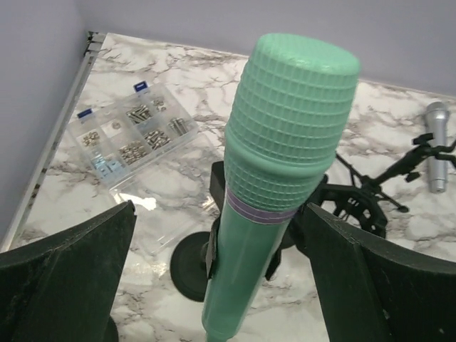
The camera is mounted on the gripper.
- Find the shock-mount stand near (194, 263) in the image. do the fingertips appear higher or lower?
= higher
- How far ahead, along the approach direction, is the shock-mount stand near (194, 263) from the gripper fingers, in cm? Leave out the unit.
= 9.3
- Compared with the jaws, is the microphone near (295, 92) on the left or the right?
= right
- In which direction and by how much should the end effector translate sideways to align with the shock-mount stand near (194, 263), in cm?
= left 5.0
